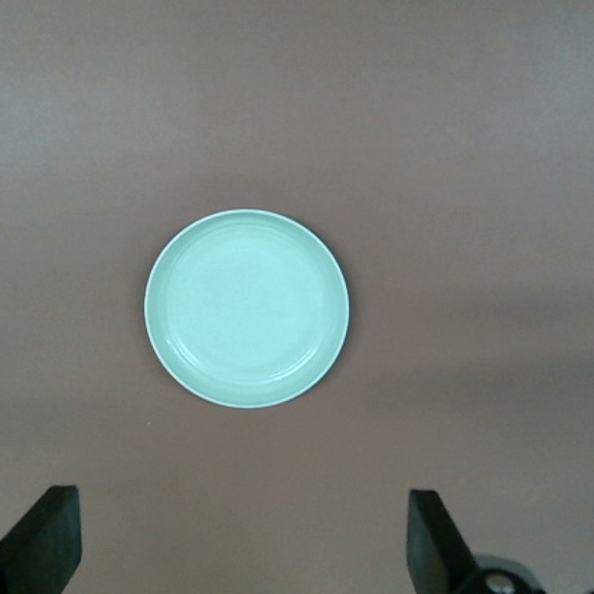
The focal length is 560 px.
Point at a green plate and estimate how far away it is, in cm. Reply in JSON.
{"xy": [245, 296], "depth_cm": 56.0}
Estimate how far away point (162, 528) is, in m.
0.623
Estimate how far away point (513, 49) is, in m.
0.514
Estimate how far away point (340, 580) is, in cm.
63.3
